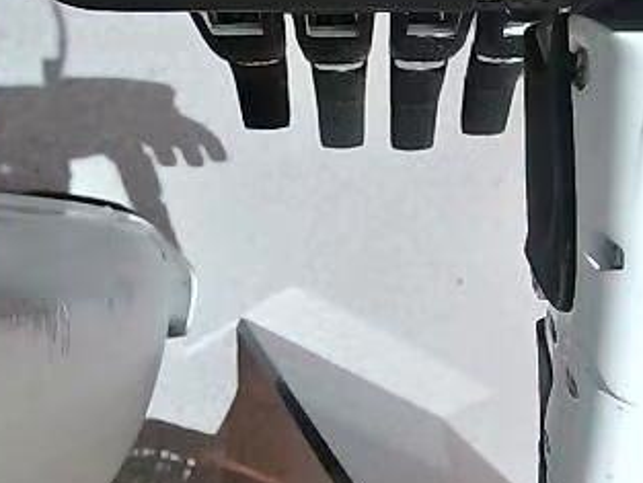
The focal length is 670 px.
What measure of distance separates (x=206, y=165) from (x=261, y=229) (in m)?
0.082

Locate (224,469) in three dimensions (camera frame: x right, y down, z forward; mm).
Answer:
(-88, 210, 651)

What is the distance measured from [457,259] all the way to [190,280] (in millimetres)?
305

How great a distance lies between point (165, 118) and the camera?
625 mm

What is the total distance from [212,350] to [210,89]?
9.71 inches

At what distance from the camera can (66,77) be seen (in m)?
0.592

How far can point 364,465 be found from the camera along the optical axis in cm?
41.0

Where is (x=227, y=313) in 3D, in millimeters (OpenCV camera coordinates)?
(-88, 67, 652)

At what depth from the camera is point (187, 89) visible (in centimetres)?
63.4

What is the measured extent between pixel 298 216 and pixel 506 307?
0.955 feet

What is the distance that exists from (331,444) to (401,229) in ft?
1.150

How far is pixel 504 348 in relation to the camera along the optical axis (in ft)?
2.609

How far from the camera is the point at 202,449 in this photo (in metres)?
0.642

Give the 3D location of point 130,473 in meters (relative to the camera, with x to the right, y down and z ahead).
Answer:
(-0.163, 0.199, 0.614)

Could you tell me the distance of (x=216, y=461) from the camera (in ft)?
2.126

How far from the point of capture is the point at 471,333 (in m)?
0.773

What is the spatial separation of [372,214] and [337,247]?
5.5 centimetres

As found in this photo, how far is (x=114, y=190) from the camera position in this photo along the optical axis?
0.609m
